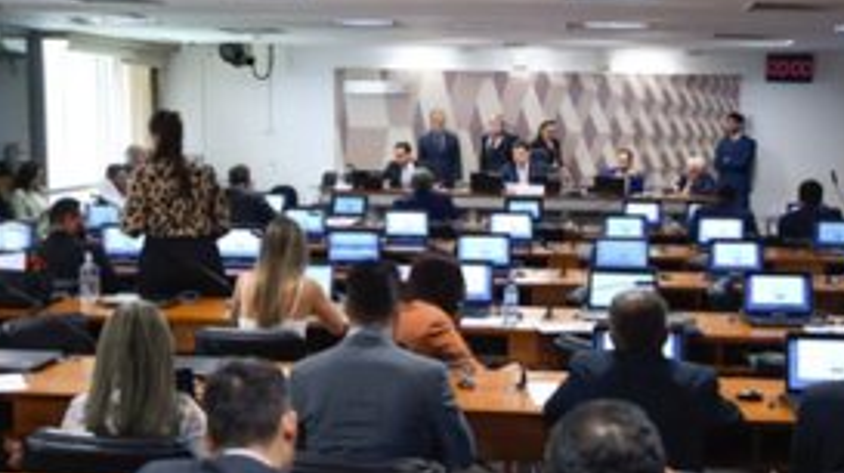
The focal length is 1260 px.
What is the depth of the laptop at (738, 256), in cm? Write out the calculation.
Edges: (708, 256), (763, 257)
Physical size ≈ 37.1 cm
Size in pixels = √((763 - 708)² + (257 - 256)²) = 55 px
Distance = focal length × physical size / size in pixels = 1260 × 37.1 / 55 = 849.9 cm
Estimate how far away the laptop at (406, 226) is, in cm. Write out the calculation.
Edges: (384, 229), (430, 229)
Physical size ≈ 35.6 cm
Size in pixels = 430 - 384 = 46 px
Distance = focal length × physical size / size in pixels = 1260 × 35.6 / 46 = 975.1 cm
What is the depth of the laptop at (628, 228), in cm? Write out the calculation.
Edges: (603, 226), (647, 227)
Physical size ≈ 34.6 cm
Size in pixels = √((647 - 603)² + (227 - 226)²) = 44 px
Distance = focal length × physical size / size in pixels = 1260 × 34.6 / 44 = 990.8 cm
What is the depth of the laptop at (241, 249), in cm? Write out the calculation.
Edges: (217, 247), (260, 247)
Physical size ≈ 29.8 cm
Size in pixels = 260 - 217 = 43 px
Distance = focal length × physical size / size in pixels = 1260 × 29.8 / 43 = 873.2 cm
